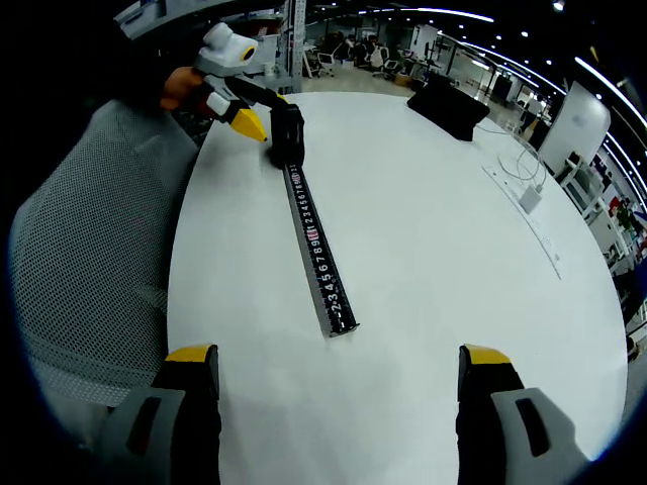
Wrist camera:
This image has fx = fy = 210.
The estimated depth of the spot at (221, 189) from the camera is 0.270 m.
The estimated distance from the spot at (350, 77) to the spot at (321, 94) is 4.120 m.
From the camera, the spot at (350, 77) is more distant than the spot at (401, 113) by 2.840 m.
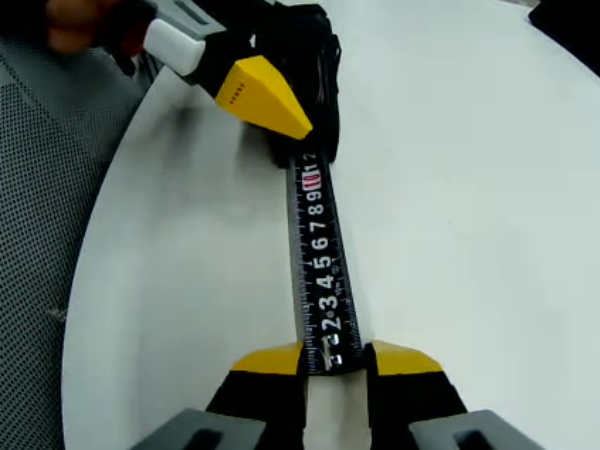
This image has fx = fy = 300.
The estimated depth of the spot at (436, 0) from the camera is 0.347 m.
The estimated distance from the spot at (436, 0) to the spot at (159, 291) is 0.527 m.
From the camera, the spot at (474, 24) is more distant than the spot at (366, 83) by 0.064 m.
